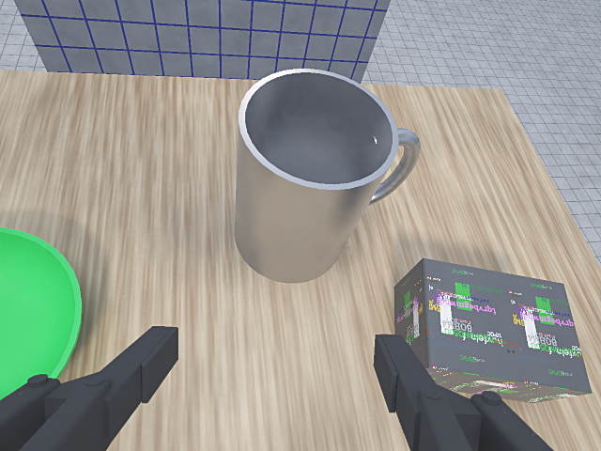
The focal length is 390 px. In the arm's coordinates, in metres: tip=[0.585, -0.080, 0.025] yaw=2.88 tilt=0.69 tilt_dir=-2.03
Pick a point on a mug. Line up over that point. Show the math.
Mug: pixel (314, 147)
Where the gripper would land if lowered vertically: (258, 385)
Gap right in the picture ≈ 0.020 m
Gap up in the picture ≈ 0.141 m
Picture right, in the arm's axes = (cos(yaw), sin(yaw)) = (cos(2.88), sin(2.88)) = (-0.966, 0.259)
Picture up, in the arm's axes = (-sin(yaw), cos(yaw)) = (-0.259, -0.966)
Move = gap right · picture right + gap up · picture up = 0.020 · (-0.966, 0.259) + 0.141 · (-0.259, -0.966) = (-0.056, -0.131) m
Target = tip + move = (0.585, -0.080) + (-0.056, -0.131) = (0.529, -0.211) m
Distance to move = √((-0.056)² + (-0.131)²) = 0.142 m
Lined up before moving (within 0.02 m)? 0.142 ≥ 0.02, so no
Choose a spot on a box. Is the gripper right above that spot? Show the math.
Box: pixel (491, 332)
Where the gripper would land if lowered vertically: (258, 385)
Gap right in the picture ≈ 0.123 m
Gap up in the picture ≈ 0.028 m
Picture right, in the arm's axes = (cos(yaw), sin(yaw)) = (cos(2.88), sin(2.88)) = (-0.966, 0.259)
Picture up, in the arm's axes = (-sin(yaw), cos(yaw)) = (-0.259, -0.966)
Move = gap right · picture right + gap up · picture up = 0.123 · (-0.966, 0.259) + 0.028 · (-0.259, -0.966) = (-0.126, 0.005) m
Target = tip + move = (0.585, -0.080) + (-0.126, 0.005) = (0.459, -0.075) m
Distance to move = √((-0.126)² + 0.005²) = 0.126 m
Lined up (within 0.02 m)? 0.126 ≥ 0.02, so no
